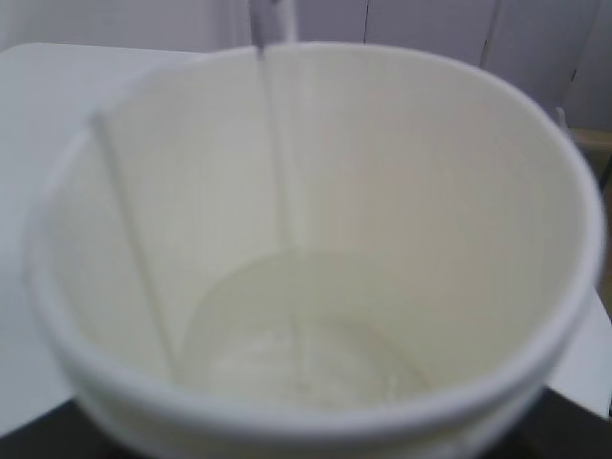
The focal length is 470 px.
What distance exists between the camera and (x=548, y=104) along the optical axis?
5.461 ft

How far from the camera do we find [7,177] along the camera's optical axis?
1.127 ft

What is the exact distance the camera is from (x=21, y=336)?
235mm

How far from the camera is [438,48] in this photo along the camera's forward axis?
151.0cm

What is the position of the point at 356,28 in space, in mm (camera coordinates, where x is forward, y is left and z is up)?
(1469, -156, 577)

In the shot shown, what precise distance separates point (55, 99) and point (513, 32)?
1450 mm

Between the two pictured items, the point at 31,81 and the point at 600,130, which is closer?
the point at 31,81

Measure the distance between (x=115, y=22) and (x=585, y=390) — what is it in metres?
0.69

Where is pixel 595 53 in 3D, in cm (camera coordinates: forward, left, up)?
(153.8, -93.7, 52.2)

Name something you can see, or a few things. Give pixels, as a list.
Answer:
- cup (429, 171)

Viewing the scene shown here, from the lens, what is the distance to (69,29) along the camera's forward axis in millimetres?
625

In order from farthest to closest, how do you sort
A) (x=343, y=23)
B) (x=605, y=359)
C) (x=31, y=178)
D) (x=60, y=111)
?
(x=343, y=23), (x=60, y=111), (x=31, y=178), (x=605, y=359)

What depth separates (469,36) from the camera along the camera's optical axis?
1492 mm

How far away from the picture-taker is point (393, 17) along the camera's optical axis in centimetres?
145.5

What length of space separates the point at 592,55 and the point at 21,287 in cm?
177.3

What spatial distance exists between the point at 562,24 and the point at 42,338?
1690mm

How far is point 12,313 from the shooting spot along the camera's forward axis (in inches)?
9.71

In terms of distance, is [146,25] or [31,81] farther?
[146,25]
